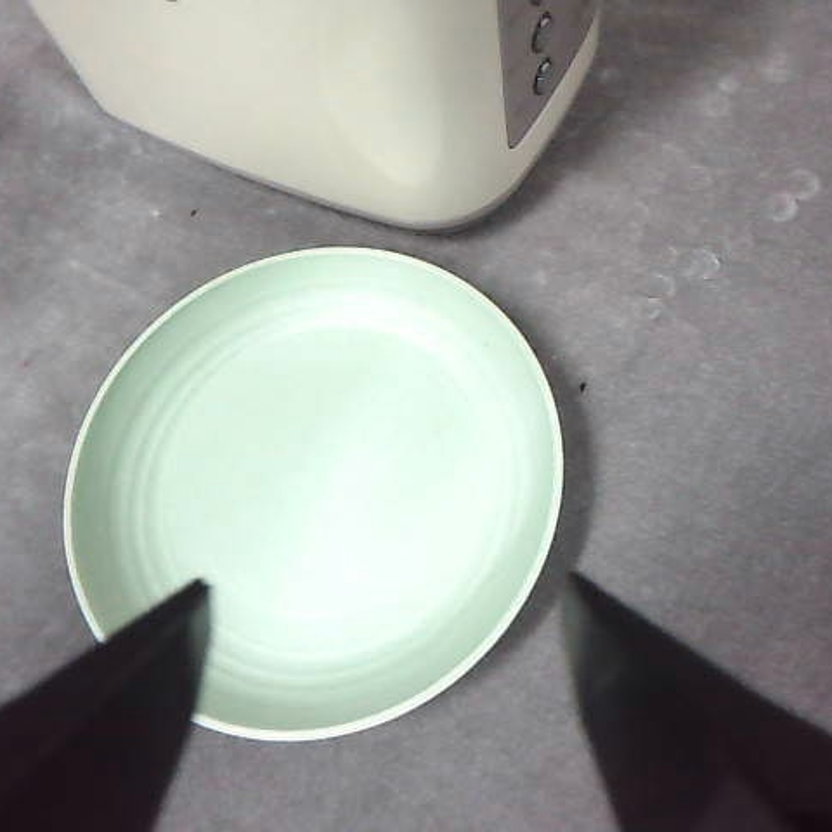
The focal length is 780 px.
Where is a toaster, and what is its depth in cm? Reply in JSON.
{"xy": [408, 113], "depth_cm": 28.3}
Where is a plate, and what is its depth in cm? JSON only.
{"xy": [323, 441], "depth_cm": 33.3}
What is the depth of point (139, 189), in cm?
41.4
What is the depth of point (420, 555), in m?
0.306
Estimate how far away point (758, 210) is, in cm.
34.0
